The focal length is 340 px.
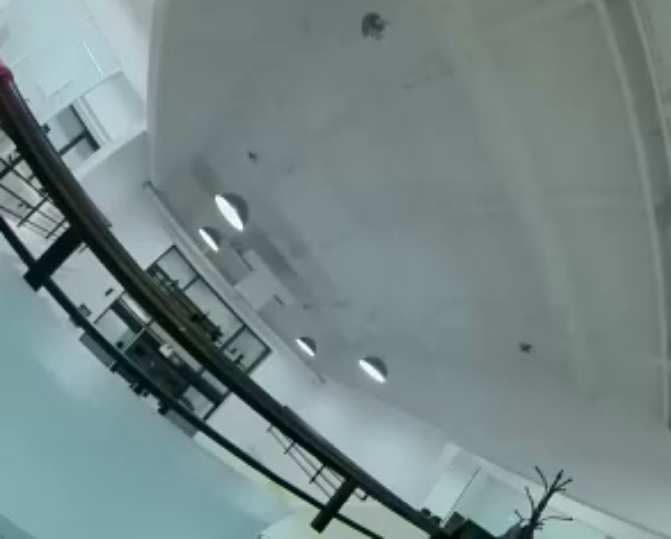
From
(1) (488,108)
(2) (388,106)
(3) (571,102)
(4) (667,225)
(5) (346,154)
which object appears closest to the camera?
(4) (667,225)

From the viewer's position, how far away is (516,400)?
153.51 inches

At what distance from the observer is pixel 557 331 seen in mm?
3152

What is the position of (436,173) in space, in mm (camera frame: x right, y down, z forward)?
(910, -954, 3316)

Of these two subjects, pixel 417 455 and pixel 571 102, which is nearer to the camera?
pixel 571 102

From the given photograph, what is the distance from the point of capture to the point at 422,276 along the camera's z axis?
4445 mm

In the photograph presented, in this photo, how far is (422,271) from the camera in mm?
4397

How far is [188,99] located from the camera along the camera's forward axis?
5.185m

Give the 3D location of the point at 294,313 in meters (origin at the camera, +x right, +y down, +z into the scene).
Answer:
(-0.909, 0.923, 7.880)

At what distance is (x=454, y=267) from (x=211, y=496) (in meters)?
3.621

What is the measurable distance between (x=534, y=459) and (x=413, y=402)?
226.8 centimetres

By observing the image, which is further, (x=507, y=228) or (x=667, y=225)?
(x=507, y=228)

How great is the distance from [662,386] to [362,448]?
4675 mm

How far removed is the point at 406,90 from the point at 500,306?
8.022ft

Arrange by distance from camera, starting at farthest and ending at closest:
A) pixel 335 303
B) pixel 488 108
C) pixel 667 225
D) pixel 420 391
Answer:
pixel 335 303 > pixel 420 391 > pixel 488 108 > pixel 667 225

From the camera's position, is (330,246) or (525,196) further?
(330,246)

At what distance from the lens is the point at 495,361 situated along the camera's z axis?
4.293 meters

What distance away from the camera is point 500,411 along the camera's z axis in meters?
3.955

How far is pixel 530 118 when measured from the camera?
2.328 m

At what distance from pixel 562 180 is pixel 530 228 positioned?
561mm

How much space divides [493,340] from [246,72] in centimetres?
444.4

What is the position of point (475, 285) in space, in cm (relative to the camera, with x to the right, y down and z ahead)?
(157.4, 14.0, 380.5)

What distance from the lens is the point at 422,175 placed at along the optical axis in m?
3.472
